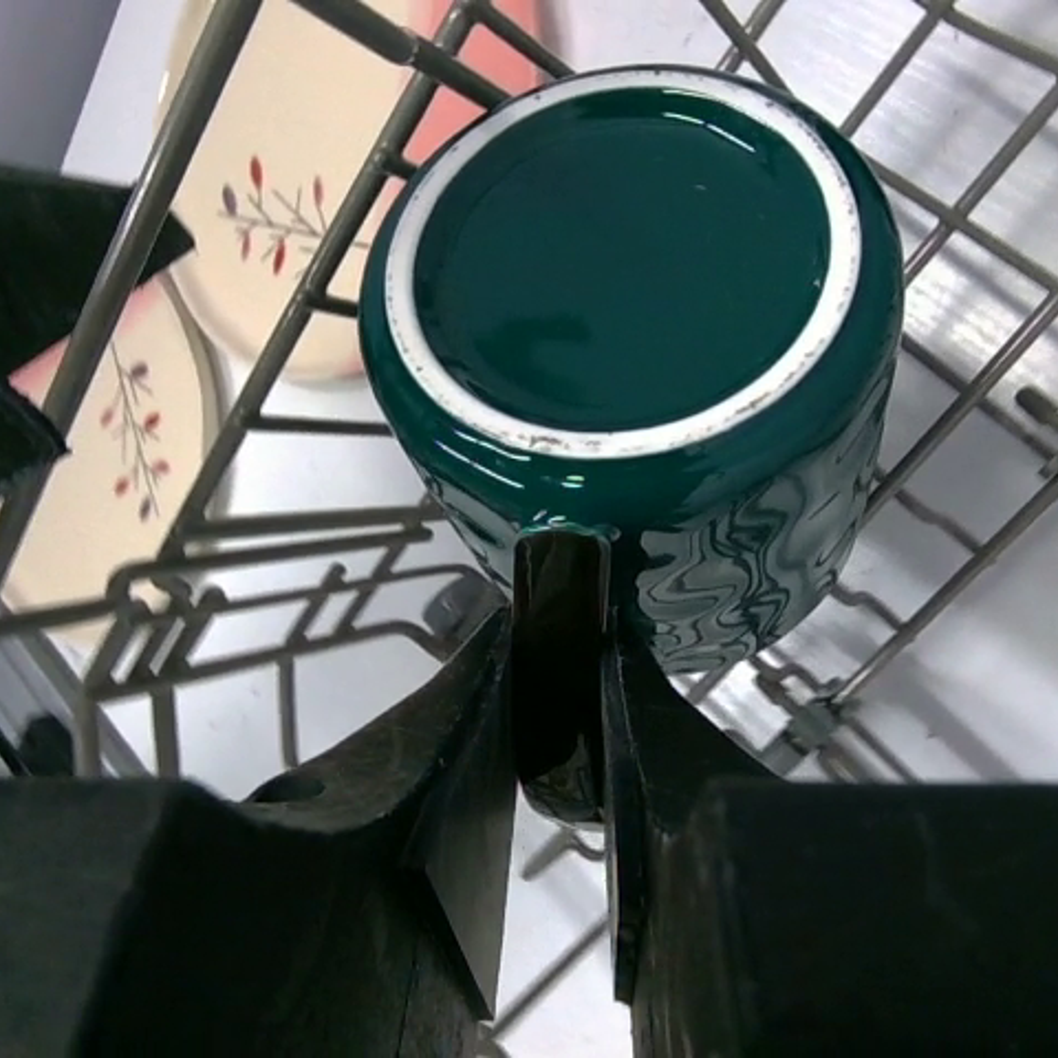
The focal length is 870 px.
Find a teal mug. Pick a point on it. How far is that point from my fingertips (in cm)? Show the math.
Where the fingertips would meet: pixel (561, 632), depth ≈ 14.9 cm
Teal mug: pixel (631, 296), depth ≈ 12.5 cm
Forward = object depth - fingertip depth = 12.5 - 14.9 = -2.4 cm
Right of the fingertips ≈ 1.1 cm
Down from the fingertips ≈ -5.1 cm
Total distance = sqrt(forward^2 + right^2 + down^2) = sqrt((-2.4)^2 + 1.1^2 + (-5.1)^2) = 5.7 cm
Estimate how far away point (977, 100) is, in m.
0.246
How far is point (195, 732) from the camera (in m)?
0.424
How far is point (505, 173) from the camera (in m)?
0.136
